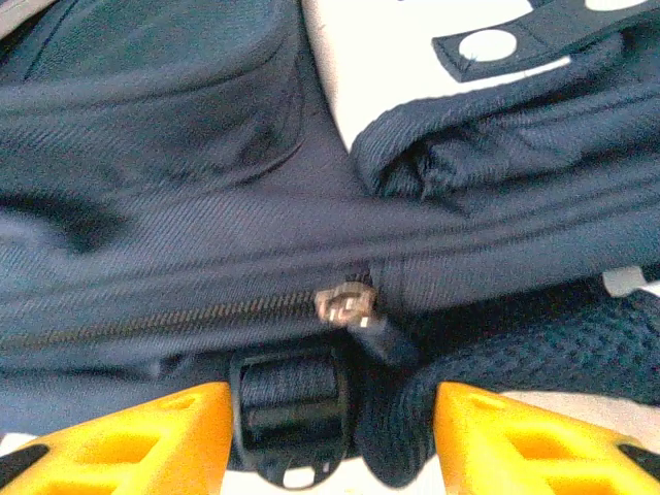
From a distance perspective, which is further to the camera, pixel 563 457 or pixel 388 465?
pixel 388 465

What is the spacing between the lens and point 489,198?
9.5 centimetres

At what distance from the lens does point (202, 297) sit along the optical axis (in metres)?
0.10

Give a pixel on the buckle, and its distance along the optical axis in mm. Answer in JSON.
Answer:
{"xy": [289, 396], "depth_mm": 102}

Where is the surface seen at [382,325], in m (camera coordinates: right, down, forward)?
(0.012, 0.017, 0.093)

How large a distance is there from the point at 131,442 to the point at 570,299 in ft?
0.36

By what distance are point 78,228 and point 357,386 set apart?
78 millimetres

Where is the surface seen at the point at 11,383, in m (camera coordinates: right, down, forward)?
(-0.090, 0.037, 0.114)

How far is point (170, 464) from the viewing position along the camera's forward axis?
6.1 centimetres

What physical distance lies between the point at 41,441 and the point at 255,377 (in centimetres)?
4.5

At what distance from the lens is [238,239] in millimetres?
94

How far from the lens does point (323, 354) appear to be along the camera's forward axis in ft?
0.34

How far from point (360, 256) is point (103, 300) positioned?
0.204 ft

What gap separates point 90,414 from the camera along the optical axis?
0.12m

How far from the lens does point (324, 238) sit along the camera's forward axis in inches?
3.74

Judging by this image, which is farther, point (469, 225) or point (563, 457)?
point (469, 225)

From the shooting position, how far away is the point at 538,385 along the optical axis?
0.313 feet
